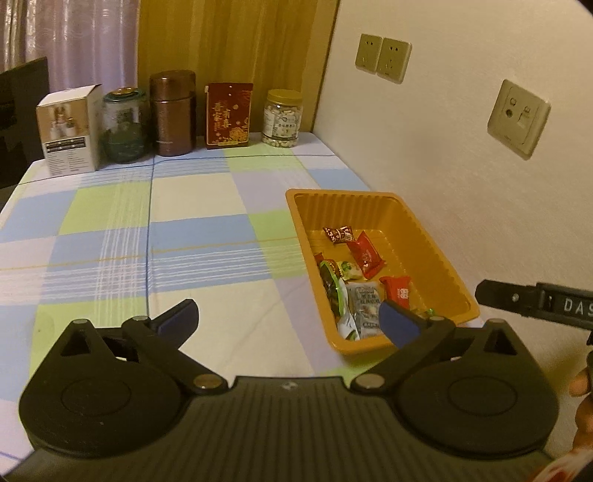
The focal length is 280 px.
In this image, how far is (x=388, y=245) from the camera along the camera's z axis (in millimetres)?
473

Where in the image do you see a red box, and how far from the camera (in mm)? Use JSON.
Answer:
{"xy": [228, 115], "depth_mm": 609}

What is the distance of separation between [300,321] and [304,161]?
443 mm

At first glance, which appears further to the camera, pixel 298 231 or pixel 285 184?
pixel 285 184

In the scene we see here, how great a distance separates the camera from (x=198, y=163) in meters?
0.600

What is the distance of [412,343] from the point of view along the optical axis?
3.05 inches

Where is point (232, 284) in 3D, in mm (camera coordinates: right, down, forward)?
(-76, 67, 368)

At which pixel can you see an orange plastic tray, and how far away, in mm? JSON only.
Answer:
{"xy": [437, 256], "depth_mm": 371}

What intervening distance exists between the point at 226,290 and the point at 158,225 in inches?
7.05

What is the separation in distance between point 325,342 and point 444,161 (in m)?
0.356

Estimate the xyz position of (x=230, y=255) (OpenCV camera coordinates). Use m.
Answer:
(-0.086, 0.031, 0.407)

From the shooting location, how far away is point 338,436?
0.043 m

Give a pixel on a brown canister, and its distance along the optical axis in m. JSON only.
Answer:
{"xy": [172, 113], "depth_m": 0.549}

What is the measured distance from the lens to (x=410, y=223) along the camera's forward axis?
436 mm

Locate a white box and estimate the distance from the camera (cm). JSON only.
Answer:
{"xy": [69, 128], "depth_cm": 42.7}

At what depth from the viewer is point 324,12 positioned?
571 millimetres

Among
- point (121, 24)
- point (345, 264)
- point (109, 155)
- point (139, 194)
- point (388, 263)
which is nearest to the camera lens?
point (345, 264)

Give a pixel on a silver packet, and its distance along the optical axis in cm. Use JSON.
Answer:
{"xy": [365, 302], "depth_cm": 34.0}

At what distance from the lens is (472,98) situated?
0.330 meters

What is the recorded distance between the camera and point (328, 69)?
0.691 meters

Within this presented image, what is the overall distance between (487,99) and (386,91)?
0.818 ft

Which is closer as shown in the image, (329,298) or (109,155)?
(329,298)

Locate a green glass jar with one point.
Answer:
(122, 126)
